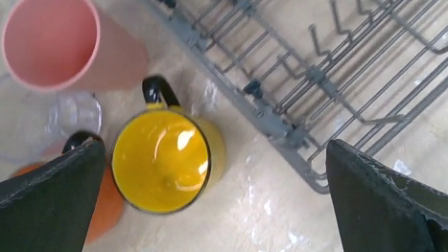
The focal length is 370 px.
Operator: Assuming the camera doesn't move, which way should the pink tumbler near column 53, row 39 be pushed sideways so it sits in the horizontal centre of the image?
Robot: right
Operator: As the camera sees it, how much left or right, up or down, and forward or back does the pink tumbler near column 53, row 39 need to travel to get to the yellow mug near column 161, row 161? Give it in cm.
Robot: 9.2cm to the right, 12.2cm down, 4.6cm forward
